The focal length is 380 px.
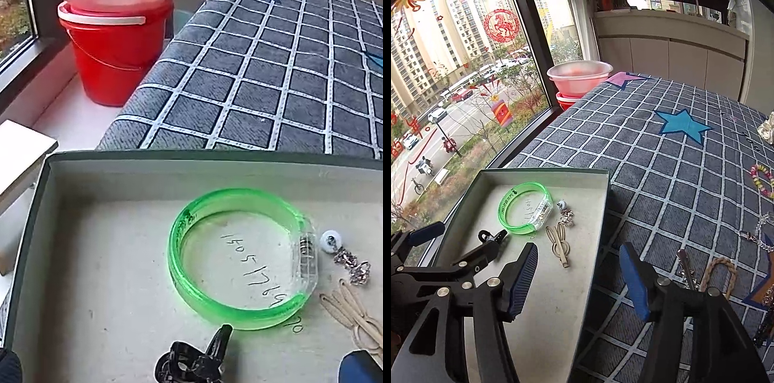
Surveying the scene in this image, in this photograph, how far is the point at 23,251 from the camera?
15.2cm

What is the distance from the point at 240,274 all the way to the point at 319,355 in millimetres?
56

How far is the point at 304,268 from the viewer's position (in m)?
0.174

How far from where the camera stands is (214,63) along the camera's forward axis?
32.4cm

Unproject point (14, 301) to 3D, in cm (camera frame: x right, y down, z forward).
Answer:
(-7.1, 4.3, 13.6)

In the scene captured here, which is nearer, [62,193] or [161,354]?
[161,354]

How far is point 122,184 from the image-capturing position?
205 mm

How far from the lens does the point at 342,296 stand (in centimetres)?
17.9

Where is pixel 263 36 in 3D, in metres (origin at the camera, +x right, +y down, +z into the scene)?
(0.076, -0.167, 0.376)

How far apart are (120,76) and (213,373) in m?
1.064

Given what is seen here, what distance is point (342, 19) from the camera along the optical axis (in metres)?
0.446

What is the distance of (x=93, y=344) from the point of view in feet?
0.511

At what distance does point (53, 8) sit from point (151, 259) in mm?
1161

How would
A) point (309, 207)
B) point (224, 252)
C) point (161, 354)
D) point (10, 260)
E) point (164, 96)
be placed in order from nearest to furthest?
point (161, 354)
point (224, 252)
point (309, 207)
point (164, 96)
point (10, 260)

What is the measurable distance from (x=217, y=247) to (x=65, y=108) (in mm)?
1118

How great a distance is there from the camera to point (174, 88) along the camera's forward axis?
290 mm

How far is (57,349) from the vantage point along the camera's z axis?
153 millimetres

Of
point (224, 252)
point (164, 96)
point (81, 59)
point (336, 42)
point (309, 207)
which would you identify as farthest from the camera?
point (81, 59)

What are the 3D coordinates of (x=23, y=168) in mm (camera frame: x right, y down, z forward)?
(-346, -55, 733)

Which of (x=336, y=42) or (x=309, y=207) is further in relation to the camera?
(x=336, y=42)

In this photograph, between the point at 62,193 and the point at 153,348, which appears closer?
the point at 153,348

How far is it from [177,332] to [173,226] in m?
0.051

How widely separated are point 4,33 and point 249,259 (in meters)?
1.096
